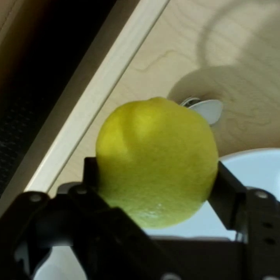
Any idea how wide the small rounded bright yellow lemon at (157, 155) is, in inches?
about 2.5 in
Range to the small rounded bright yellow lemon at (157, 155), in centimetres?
about 14.0 cm
